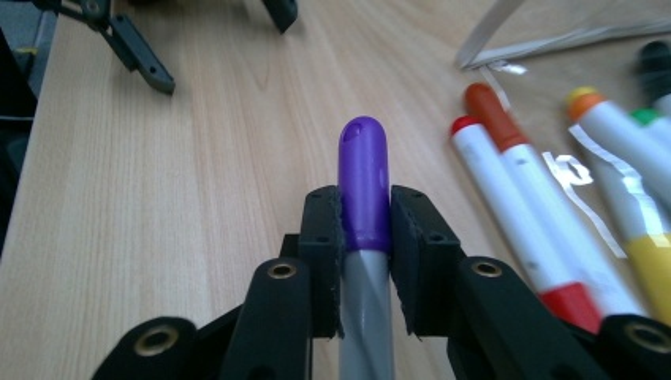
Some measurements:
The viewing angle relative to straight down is 32 degrees.
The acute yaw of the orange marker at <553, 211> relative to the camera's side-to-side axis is 75 degrees.
